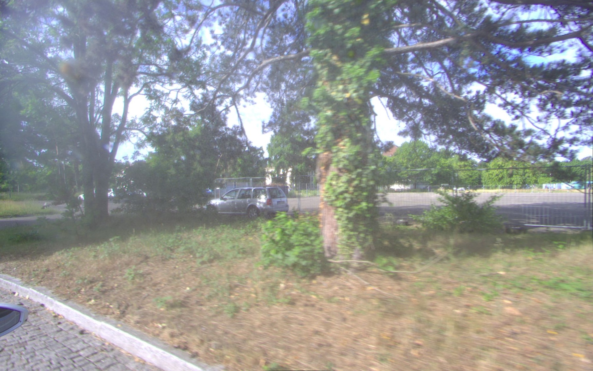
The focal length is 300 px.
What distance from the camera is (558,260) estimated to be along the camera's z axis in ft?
15.7

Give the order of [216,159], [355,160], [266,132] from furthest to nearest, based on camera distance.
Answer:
[266,132] > [216,159] > [355,160]

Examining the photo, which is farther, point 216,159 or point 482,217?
point 216,159

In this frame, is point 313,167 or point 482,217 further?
point 313,167

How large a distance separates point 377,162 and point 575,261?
3.51m

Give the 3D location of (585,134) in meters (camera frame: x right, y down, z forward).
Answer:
(6.69, -1.27, 7.03)

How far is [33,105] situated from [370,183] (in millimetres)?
7018

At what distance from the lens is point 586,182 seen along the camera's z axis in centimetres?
771

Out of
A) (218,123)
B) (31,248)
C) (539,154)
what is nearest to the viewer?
(31,248)

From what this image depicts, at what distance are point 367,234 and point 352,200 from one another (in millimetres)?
477

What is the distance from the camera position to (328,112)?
381 centimetres

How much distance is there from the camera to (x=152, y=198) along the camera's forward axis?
1078cm

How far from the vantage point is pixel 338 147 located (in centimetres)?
384

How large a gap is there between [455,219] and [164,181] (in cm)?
1002

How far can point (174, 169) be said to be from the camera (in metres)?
10.7

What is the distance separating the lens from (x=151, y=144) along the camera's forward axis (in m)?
12.3

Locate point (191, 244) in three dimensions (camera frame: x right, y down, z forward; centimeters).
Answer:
(-214, 103, 614)

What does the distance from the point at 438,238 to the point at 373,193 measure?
307 cm

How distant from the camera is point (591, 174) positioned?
8933 millimetres

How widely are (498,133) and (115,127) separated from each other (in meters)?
13.6

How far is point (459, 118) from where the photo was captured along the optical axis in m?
11.4

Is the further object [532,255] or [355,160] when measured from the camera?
[532,255]

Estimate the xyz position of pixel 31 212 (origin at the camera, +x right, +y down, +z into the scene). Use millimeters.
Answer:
(-16242, 1282, 18562)
